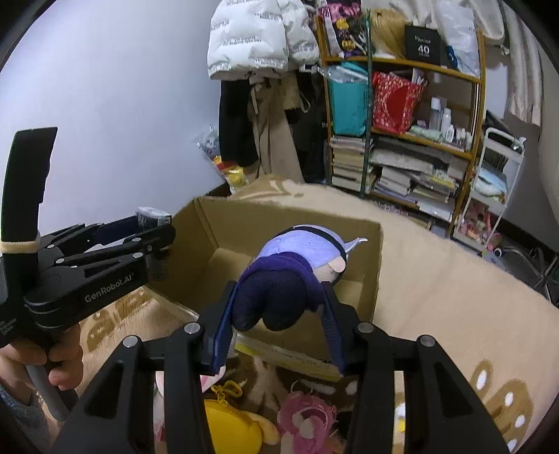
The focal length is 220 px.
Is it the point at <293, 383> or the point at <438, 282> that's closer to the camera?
the point at <293, 383>
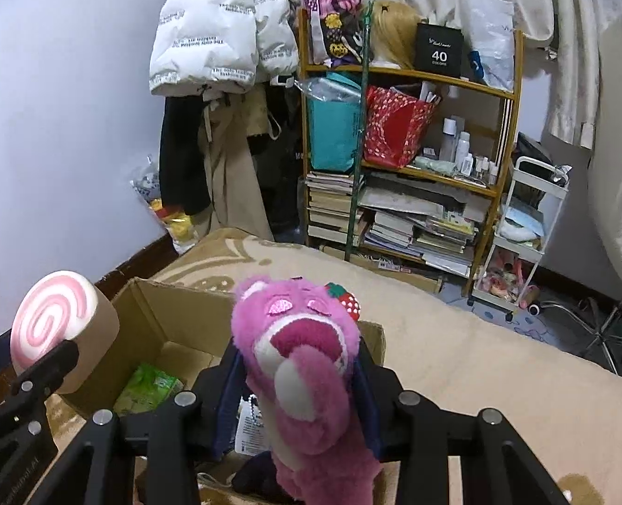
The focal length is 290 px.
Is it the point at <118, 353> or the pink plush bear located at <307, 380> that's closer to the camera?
the pink plush bear located at <307, 380>
